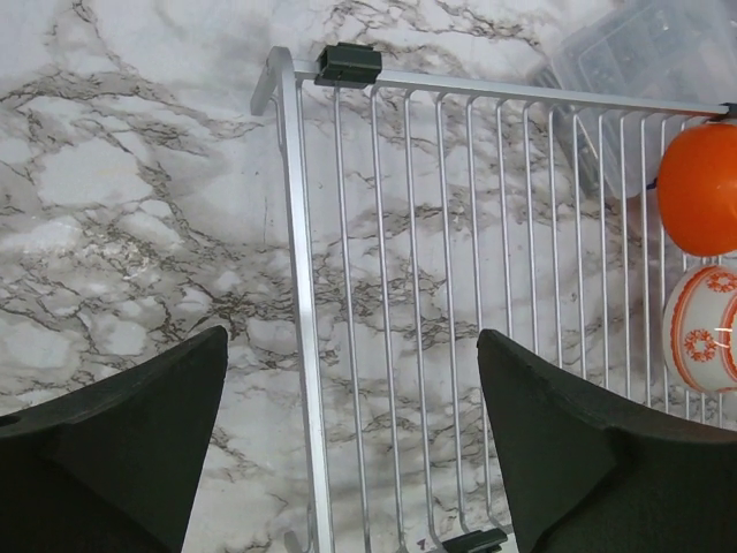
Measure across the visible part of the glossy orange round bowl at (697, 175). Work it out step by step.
True size ≈ 10.4 cm
Edges: (696, 127), (696, 255)
Size in the image = 255 - 127 = 128 px
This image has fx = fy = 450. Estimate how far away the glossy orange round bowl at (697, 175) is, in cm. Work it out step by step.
Distance from the camera = focal length * true size / size in the image = 450 * 10.4 / 128 = 36.6 cm
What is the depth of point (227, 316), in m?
0.295
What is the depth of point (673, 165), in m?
0.362
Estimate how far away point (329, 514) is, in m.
0.228
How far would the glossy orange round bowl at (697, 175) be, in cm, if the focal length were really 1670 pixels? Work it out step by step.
Distance from the camera = focal length * true size / size in the image = 1670 * 10.4 / 128 = 135.7 cm
